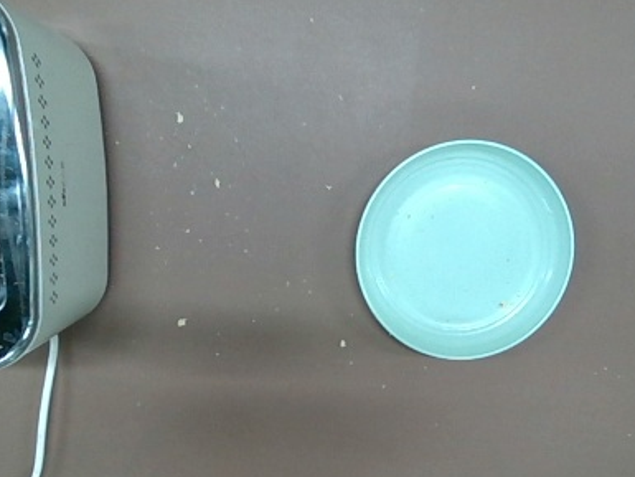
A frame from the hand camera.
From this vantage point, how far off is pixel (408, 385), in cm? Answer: 60.2 cm
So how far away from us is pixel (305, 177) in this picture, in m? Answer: 0.580 m
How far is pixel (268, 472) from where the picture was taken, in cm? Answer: 60.5 cm
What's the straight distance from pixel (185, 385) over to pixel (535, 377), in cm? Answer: 33.4 cm
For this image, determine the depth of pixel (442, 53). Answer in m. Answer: 0.575 m
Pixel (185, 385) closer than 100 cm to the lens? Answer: Yep
